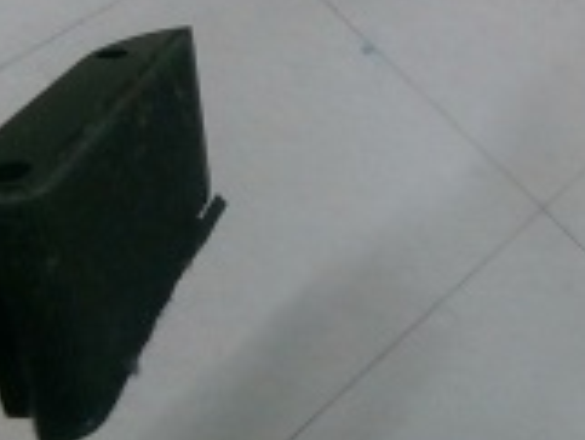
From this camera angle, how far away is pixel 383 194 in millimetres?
152

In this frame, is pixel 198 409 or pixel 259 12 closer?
pixel 198 409

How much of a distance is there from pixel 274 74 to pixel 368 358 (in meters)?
0.06

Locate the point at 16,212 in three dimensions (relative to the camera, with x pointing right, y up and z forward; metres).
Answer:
(-0.024, 0.001, 0.075)

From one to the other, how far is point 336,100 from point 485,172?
34 mm

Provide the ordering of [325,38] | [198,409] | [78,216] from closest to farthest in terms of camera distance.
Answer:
[78,216]
[198,409]
[325,38]

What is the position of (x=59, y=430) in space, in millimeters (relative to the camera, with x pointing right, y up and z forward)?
(-22, -21, 86)

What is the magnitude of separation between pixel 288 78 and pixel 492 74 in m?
0.04

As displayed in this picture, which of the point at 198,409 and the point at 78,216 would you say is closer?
the point at 78,216

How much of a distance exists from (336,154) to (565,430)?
6.6 cm

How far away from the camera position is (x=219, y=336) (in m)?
0.14

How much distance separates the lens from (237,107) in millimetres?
161

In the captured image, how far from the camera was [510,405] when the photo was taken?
0.13 m

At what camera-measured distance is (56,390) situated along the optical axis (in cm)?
8.4

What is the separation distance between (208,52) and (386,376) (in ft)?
0.25

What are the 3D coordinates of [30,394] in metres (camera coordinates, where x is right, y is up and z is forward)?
(-0.025, -0.017, 0.084)

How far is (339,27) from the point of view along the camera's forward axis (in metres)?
0.17

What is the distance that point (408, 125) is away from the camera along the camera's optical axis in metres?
0.16

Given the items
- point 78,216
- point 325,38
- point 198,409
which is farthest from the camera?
point 325,38

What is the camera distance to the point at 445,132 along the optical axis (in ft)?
0.51

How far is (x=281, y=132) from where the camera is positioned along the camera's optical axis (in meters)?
0.16

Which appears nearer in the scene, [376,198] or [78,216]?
[78,216]
